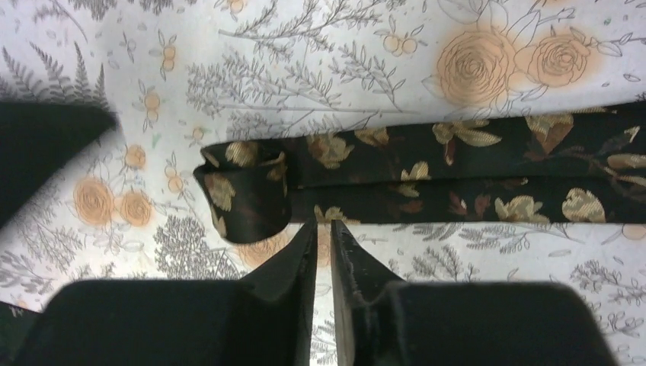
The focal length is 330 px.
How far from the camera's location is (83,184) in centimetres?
26.0

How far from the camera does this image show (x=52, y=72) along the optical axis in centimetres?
25.1

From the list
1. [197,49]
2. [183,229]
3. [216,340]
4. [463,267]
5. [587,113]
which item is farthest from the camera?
[183,229]

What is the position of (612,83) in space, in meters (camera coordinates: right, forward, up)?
(0.146, 0.166, 0.053)

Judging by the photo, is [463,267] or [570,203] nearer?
[570,203]

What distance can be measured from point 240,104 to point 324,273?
12.5cm

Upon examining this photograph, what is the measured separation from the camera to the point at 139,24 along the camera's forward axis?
0.743 ft

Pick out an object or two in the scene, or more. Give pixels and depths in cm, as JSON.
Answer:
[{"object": "floral-printed tabletop", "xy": [305, 62], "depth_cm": 20.3}]

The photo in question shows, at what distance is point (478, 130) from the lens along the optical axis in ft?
0.57

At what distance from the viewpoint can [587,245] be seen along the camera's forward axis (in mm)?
180

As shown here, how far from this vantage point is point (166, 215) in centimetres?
24.5

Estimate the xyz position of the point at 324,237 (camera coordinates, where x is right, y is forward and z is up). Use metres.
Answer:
(-0.001, 0.216, -0.033)

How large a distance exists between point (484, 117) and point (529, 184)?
4.3 cm

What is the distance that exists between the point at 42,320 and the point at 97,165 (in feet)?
0.88

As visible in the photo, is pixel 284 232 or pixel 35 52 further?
pixel 35 52

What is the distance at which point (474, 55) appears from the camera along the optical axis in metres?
0.18

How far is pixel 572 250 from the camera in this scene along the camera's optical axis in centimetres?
18.2

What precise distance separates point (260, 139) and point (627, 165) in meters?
0.20
